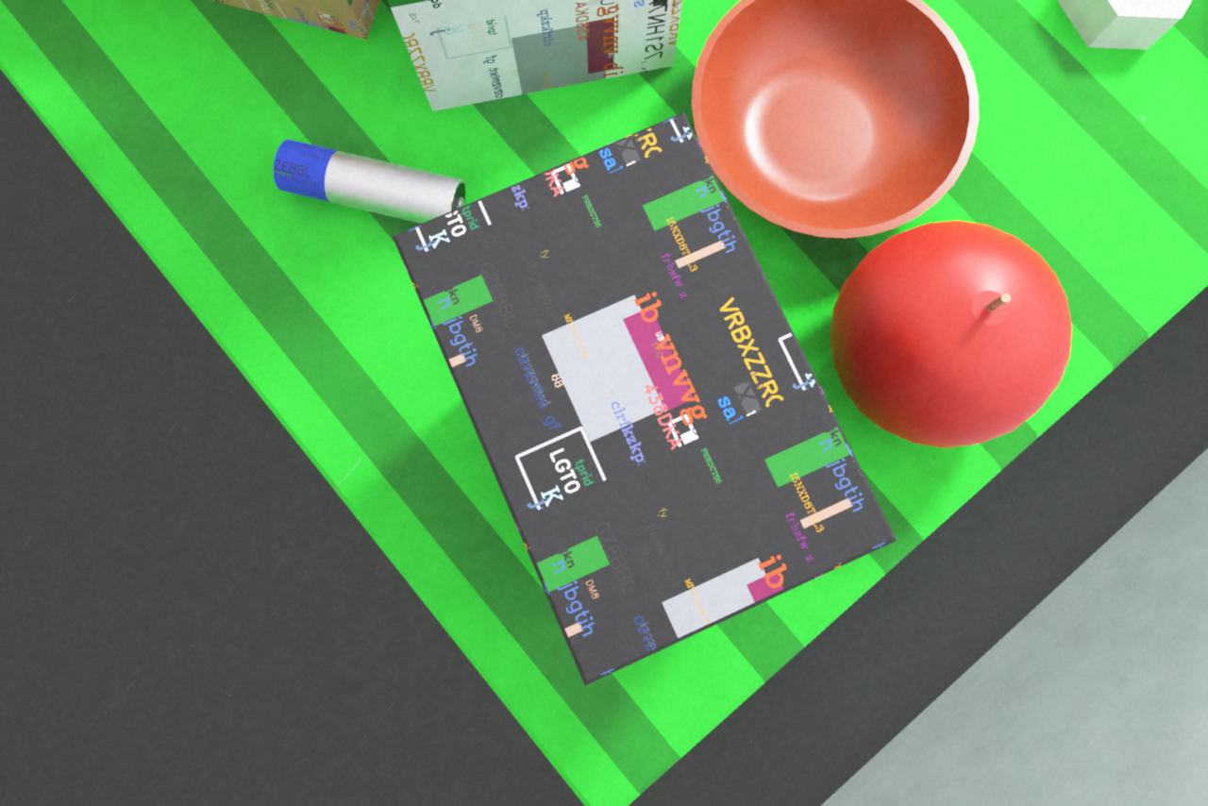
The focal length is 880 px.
(1) depth of the bowl @ [835, 111]
Answer in inches.
Solution: 12.7
(2) Say which is more distant from the camera: the box @ [640, 396] or the battery @ [365, 182].
Solution: battery
(3) From where this photo was taken, how far away is the spot at [547, 319], in inches?
Solution: 6.6
